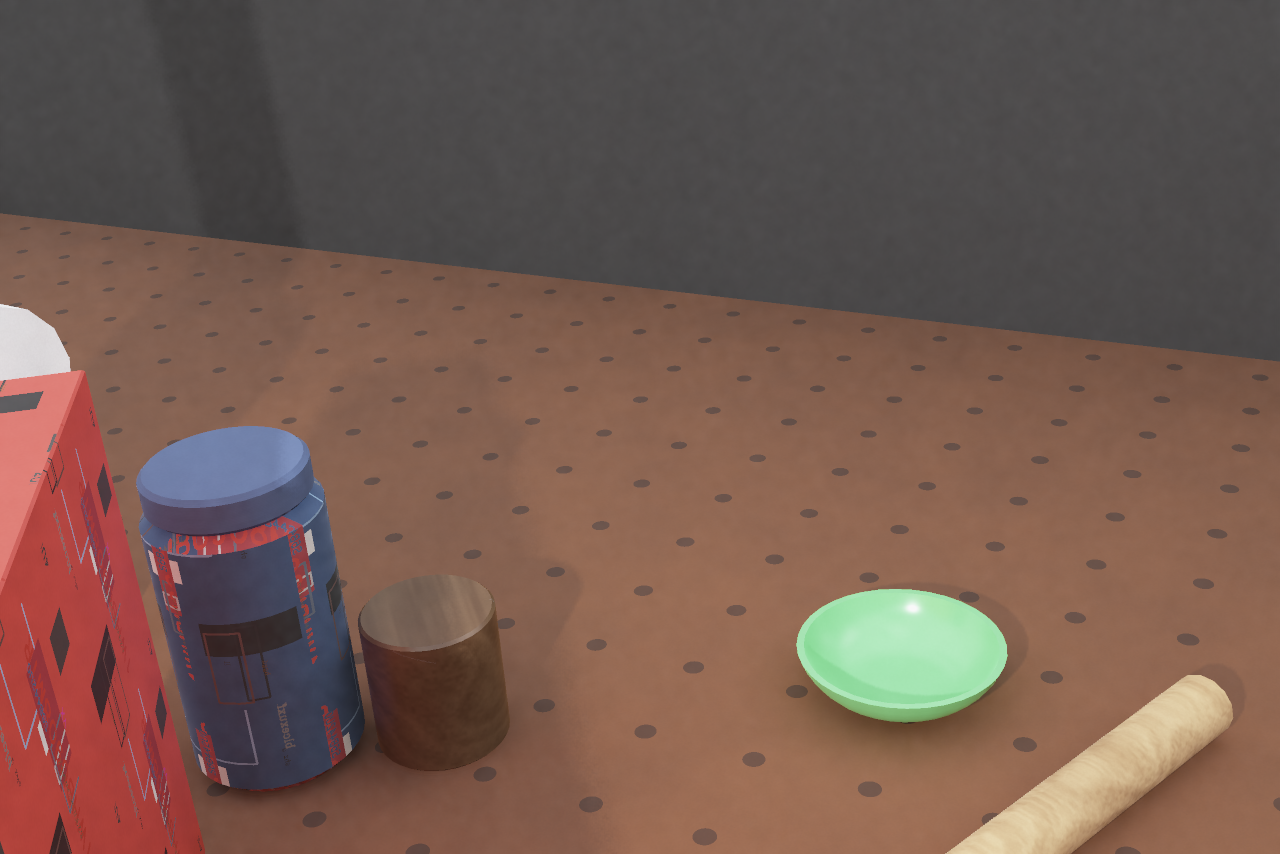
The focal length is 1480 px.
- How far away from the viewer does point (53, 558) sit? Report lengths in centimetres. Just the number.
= 40.2
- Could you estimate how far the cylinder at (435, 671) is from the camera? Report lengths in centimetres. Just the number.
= 57.1
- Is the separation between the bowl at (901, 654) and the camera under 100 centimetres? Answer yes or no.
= yes
